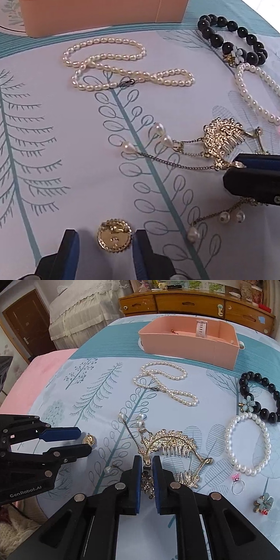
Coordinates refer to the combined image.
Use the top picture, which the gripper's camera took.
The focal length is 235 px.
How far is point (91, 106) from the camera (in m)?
0.17
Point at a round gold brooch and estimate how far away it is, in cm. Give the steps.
Location: (114, 236)
Opposite edges: (112, 252), (115, 218)
Span in the image = sqrt((115 - 112)^2 + (252 - 218)^2) = 34 px
Physical span ≈ 2.0 cm
Depth = focal length * physical span / span in the image = 235 * 2.0 / 34 = 13.8 cm
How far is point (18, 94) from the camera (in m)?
0.17
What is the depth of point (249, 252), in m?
0.13
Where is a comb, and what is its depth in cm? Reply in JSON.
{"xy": [221, 138], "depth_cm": 16.0}
